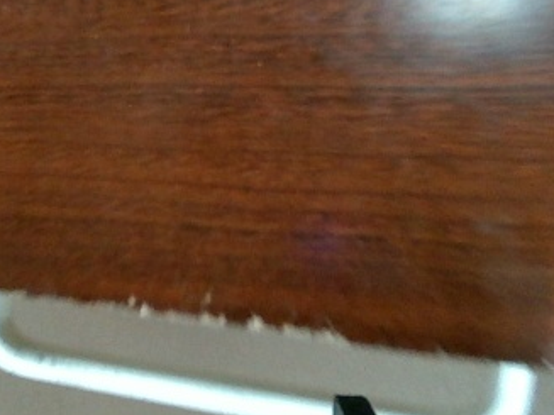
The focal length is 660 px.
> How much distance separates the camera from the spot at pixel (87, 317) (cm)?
About 23.2 cm from the camera.
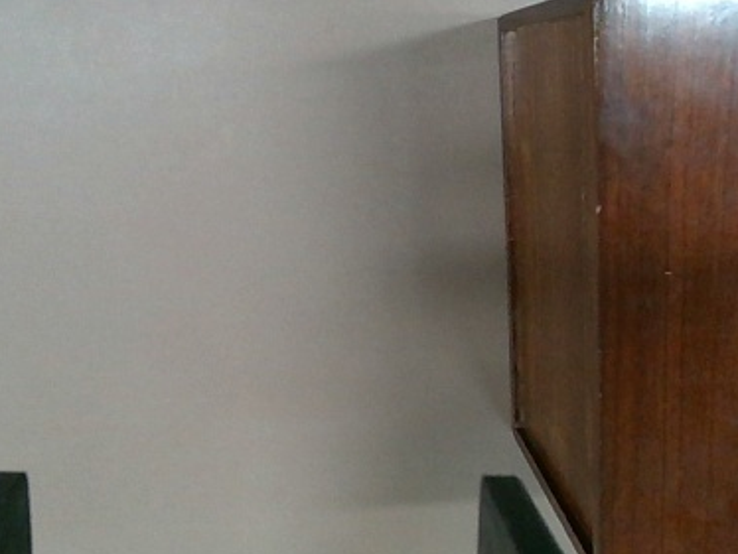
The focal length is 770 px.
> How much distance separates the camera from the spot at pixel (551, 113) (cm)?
About 48.3 cm from the camera.
